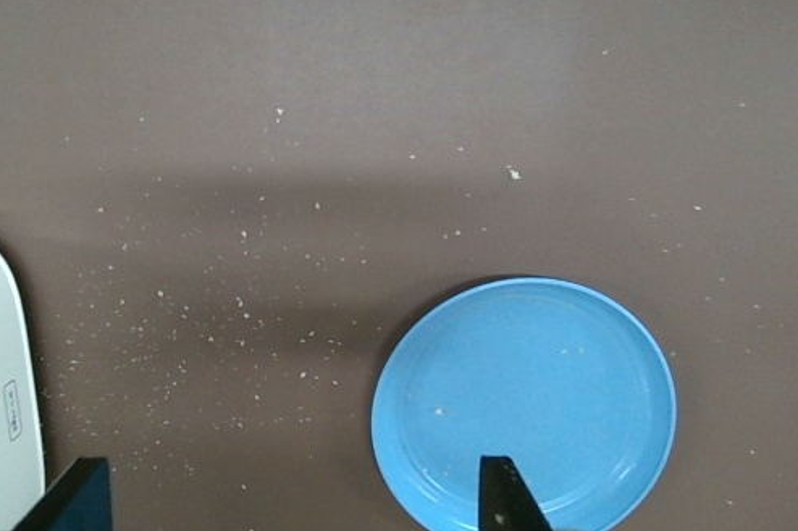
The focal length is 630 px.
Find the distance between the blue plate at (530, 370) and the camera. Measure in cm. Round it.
42 cm
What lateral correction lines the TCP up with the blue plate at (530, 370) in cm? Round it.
14 cm right
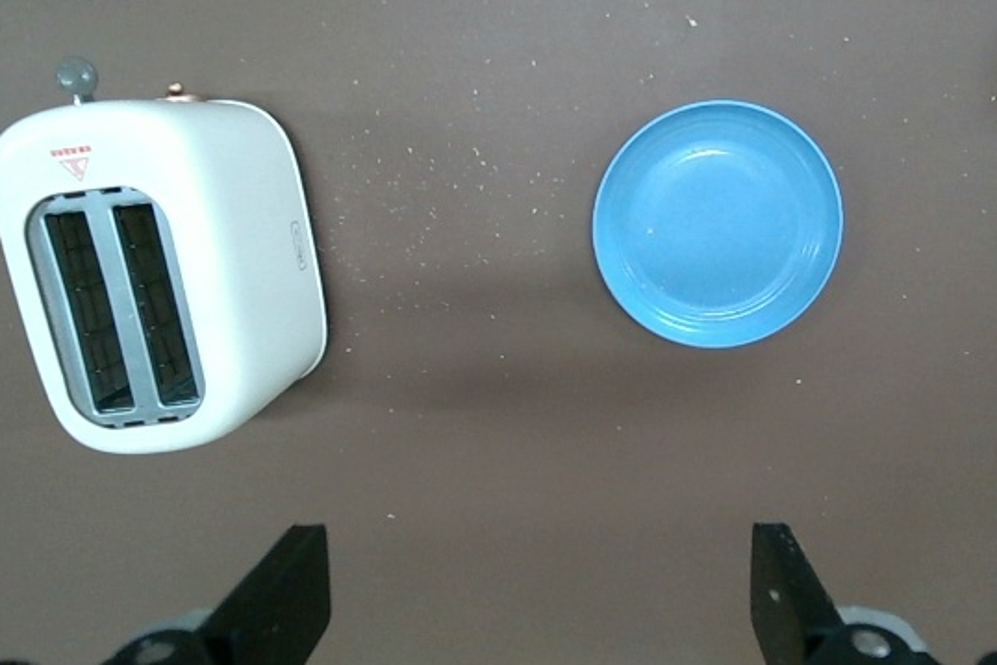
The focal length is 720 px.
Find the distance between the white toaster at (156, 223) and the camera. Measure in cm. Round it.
43 cm
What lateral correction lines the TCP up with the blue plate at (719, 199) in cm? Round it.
12 cm right
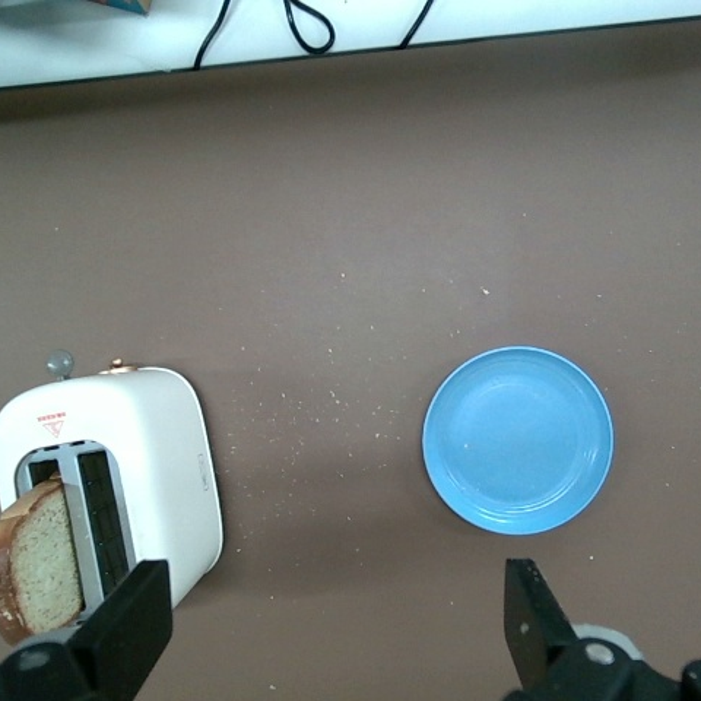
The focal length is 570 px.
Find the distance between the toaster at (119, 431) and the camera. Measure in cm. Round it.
46 cm
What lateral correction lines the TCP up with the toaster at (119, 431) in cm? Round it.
20 cm left
